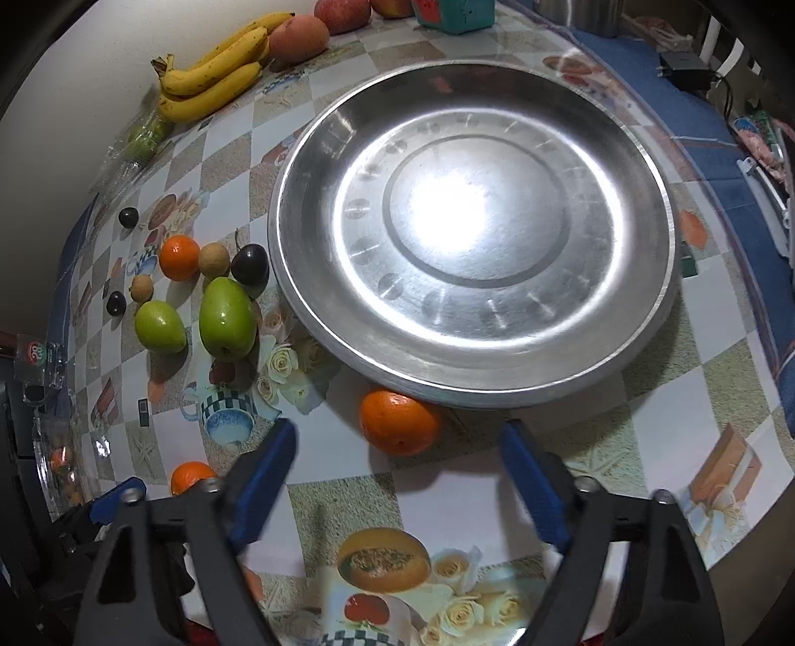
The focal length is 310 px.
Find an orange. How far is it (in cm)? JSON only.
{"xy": [398, 425], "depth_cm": 12.0}
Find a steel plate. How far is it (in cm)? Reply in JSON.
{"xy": [473, 234], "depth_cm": 16.0}
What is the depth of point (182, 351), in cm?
19.5
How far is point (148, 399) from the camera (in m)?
0.198
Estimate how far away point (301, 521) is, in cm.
15.2
